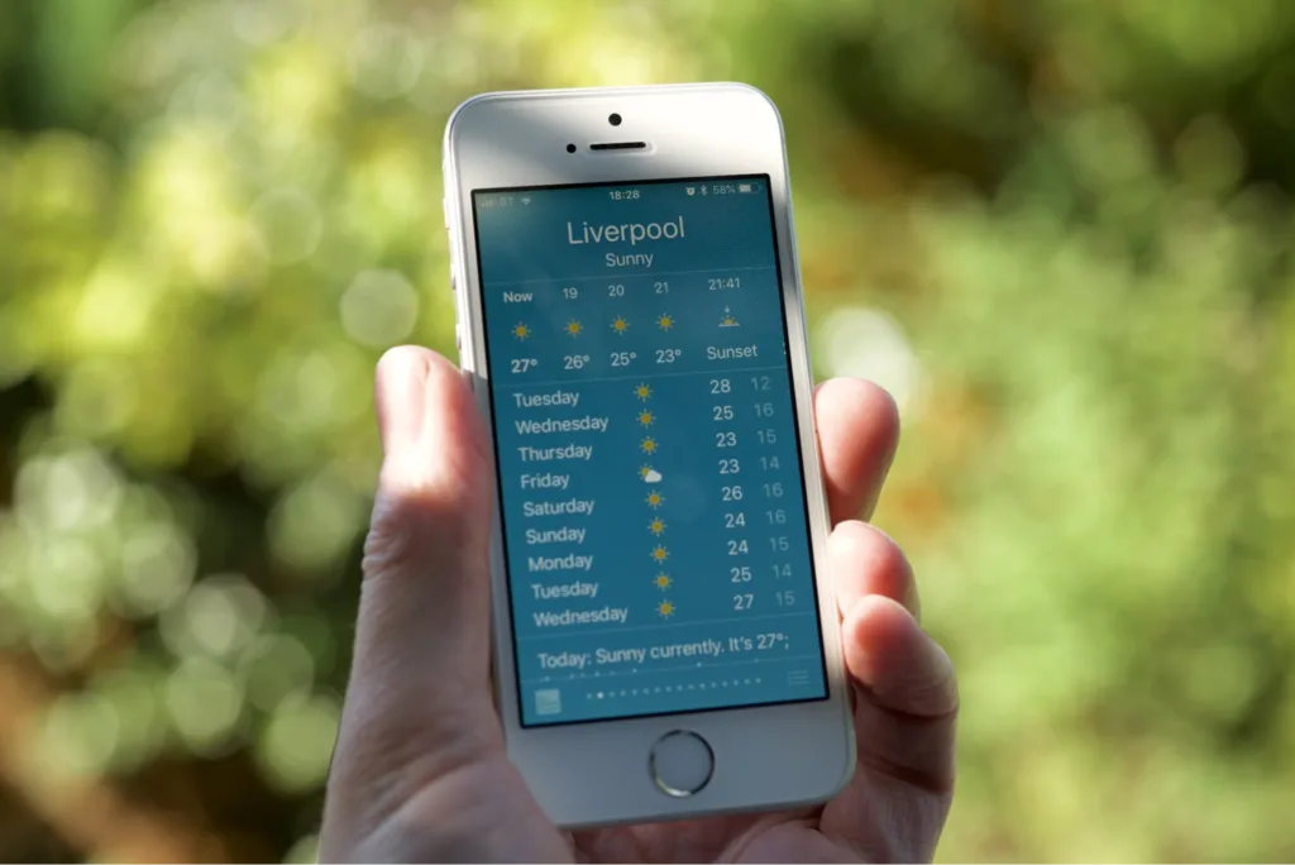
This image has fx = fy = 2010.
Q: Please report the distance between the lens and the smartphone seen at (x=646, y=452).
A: 13.2 inches
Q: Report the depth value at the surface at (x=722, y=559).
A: 13.2 inches
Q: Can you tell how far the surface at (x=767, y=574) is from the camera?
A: 13.2 inches
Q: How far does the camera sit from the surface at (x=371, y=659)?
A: 12.0 inches
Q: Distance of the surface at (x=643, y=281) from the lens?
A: 13.4 inches
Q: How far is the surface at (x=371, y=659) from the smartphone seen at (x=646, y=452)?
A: 2.4 inches
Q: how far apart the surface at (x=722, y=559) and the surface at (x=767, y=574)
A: 0.3 inches
